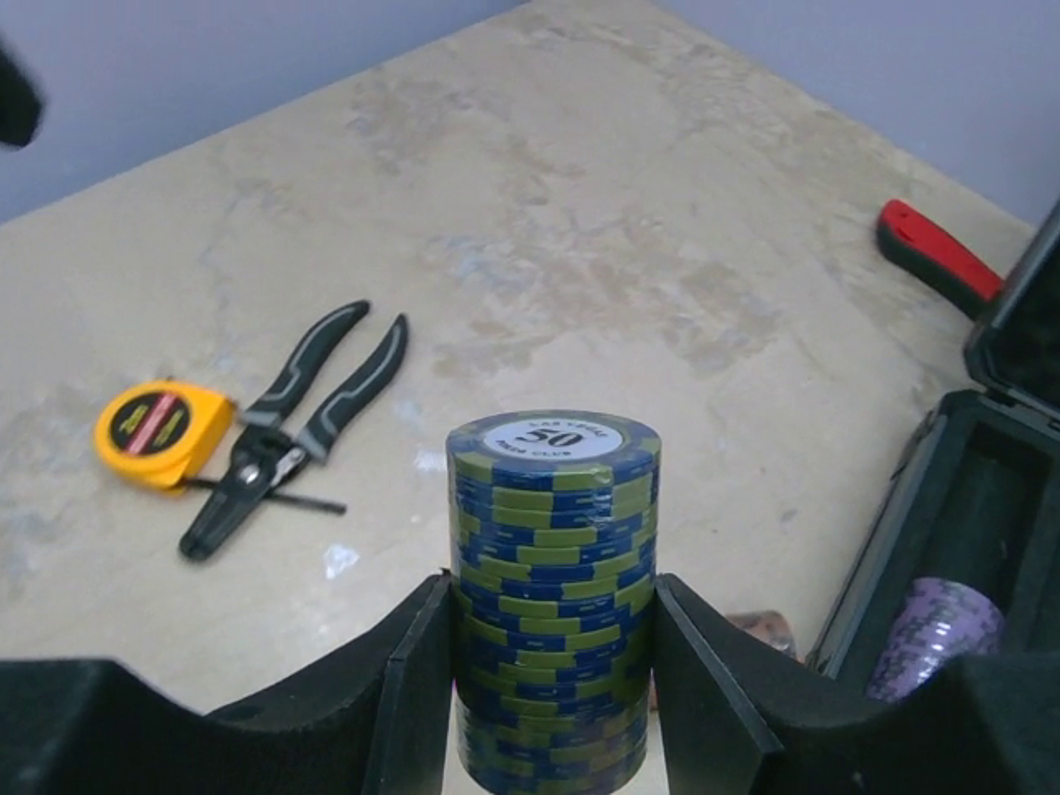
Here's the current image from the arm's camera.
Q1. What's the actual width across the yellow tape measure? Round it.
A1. 6 centimeters

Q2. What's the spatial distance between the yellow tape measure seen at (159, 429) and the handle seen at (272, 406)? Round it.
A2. 6 centimeters

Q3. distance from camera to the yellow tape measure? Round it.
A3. 37 centimeters

